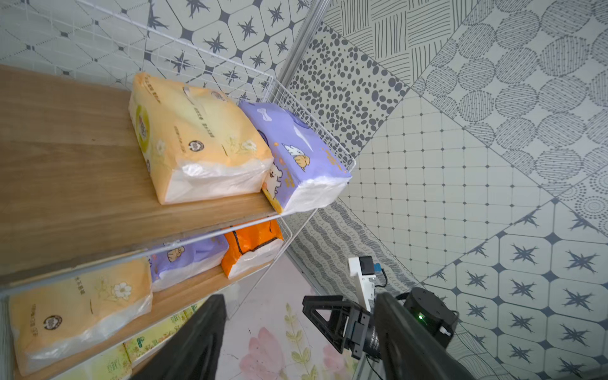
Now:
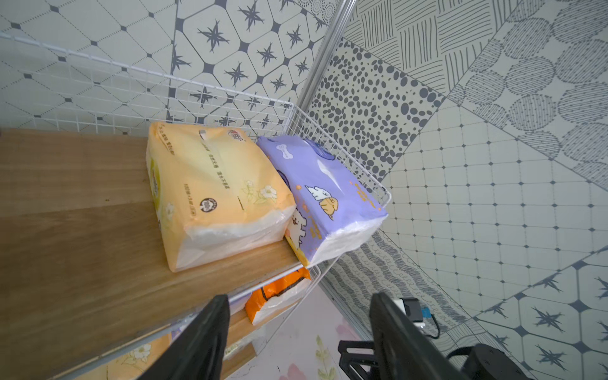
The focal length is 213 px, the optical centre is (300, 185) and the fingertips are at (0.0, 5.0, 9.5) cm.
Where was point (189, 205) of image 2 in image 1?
[179, 144]
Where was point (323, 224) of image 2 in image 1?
[297, 174]
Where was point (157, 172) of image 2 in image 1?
[146, 116]
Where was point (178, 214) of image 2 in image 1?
[170, 148]
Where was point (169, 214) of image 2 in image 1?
[160, 150]
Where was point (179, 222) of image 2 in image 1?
[171, 155]
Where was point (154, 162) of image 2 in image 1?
[142, 108]
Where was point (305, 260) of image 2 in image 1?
[279, 207]
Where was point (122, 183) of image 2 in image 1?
[107, 128]
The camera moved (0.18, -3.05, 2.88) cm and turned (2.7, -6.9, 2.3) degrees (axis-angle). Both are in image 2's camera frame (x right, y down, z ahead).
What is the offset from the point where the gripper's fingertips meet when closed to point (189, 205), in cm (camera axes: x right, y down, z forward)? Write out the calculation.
Same point in image 1: (179, 144)
Lens distortion: small, but non-square pixels can throw off triangulation
Depth by eye ≈ 14.2 cm
Right of the camera = (x − centre x) × depth ÷ focal length = (189 − 300) × 14.2 ÷ 213 = -7.4 cm
Down from the camera = (y − centre y) × depth ÷ focal length = (205 − 185) × 14.2 ÷ 213 = 1.3 cm
Offset = (right, down, depth) − fingertips = (-7.4, 1.3, 14.2) − (0.0, 5.0, 9.5) = (-7.4, -3.7, 4.7) cm
If I closed now, would that point be between the fingertips? no
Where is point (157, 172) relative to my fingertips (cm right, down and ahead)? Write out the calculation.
Same point in image 1: (146, 116)
Lens distortion: small, but non-square pixels can throw off triangulation
Depth by eye ≈ 16.4 cm
Right of the camera = (x − centre x) × depth ÷ focal length = (157 − 300) × 16.4 ÷ 213 = -11.0 cm
Down from the camera = (y − centre y) × depth ÷ focal length = (172 − 185) × 16.4 ÷ 213 = -1.0 cm
Offset = (right, down, depth) − fingertips = (-11.0, -1.0, 16.4) − (0.0, 5.0, 9.5) = (-11.0, -6.0, 6.9) cm
If I closed now, would that point be between the fingertips? no
